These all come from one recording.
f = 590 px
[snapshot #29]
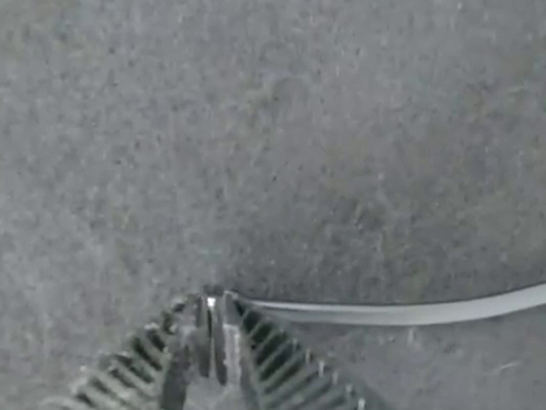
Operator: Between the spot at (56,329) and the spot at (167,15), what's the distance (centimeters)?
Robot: around 7.2 cm
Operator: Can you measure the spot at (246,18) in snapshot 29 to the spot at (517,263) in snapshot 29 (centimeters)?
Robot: around 8.0 cm
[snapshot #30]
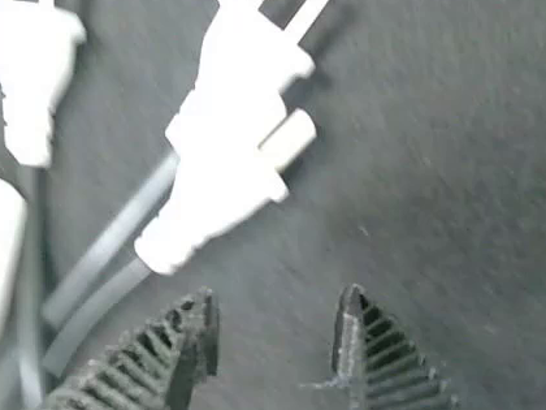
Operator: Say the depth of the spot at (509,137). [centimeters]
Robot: around 13.0 cm
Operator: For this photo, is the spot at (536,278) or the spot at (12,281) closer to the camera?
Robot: the spot at (536,278)
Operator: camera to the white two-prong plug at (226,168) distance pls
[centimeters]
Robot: around 14.0 cm
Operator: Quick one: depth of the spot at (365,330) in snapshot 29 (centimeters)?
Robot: around 13.5 cm
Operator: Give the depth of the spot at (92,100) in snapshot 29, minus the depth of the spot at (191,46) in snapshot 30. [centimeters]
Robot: -2.3 cm
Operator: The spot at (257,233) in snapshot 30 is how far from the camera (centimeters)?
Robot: around 14.6 cm
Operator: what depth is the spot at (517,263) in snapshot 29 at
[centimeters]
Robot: around 13.5 cm
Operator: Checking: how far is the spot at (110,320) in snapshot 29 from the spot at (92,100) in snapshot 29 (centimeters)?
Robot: around 4.8 cm
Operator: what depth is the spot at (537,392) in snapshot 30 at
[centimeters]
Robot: around 13.1 cm
